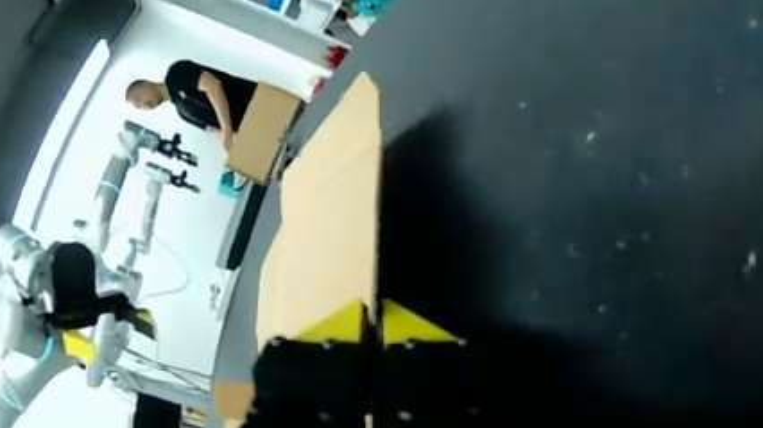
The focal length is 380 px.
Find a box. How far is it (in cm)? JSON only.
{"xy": [274, 106], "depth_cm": 133.7}
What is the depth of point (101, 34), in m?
2.782
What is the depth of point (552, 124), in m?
0.118
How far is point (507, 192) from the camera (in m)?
0.127
